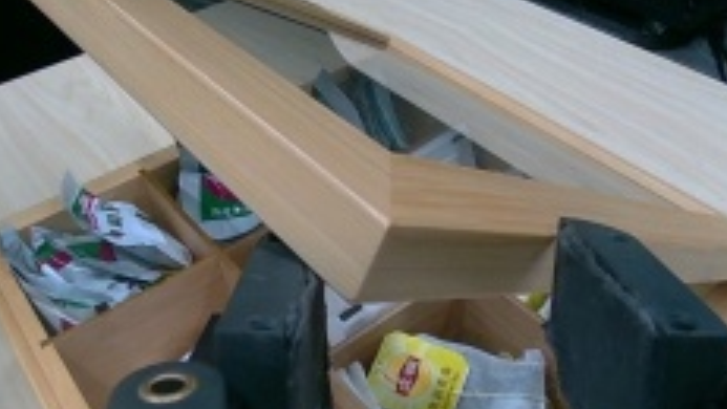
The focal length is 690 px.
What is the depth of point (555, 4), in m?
1.858
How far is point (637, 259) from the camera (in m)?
0.080
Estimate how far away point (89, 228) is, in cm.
27.8
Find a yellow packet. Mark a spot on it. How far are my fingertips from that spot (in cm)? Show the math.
Where the fingertips would meet: at (433, 265), depth ≈ 11.2 cm
Yellow packet: at (420, 369), depth ≈ 24.1 cm
Forward = object depth − fingertip depth = 24.1 − 11.2 = 12.9 cm
Right of the fingertips ≈ 0.5 cm
Down from the fingertips ≈ 4.4 cm
Straight-line distance = √(forward² + right² + down²) = √(12.9² + 0.5² + 4.4²) = 13.6 cm
